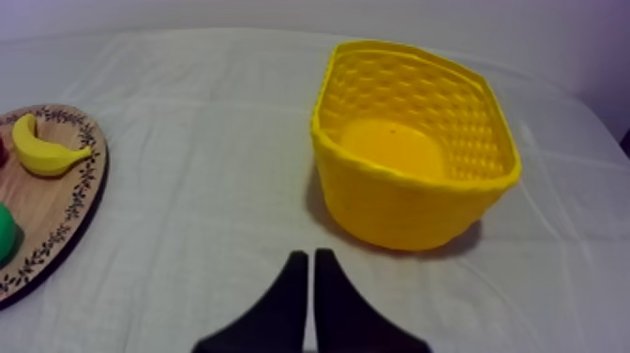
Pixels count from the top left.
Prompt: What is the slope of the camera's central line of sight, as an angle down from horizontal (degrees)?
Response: 46

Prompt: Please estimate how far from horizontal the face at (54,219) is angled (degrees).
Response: 13

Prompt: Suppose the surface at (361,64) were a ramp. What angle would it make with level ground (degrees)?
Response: 83

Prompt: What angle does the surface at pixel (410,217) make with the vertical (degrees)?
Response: 6

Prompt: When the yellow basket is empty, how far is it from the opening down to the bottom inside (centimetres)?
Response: 9.9

